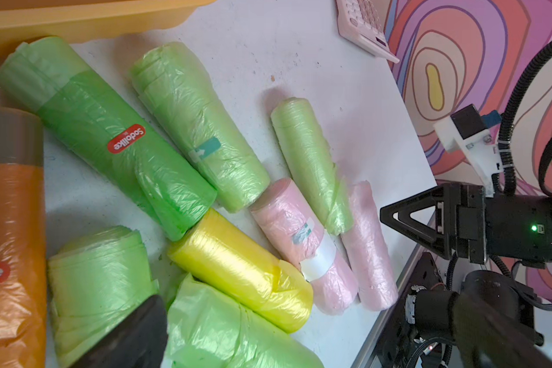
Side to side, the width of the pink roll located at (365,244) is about 0.048 m.
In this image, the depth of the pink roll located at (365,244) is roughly 0.352 m.
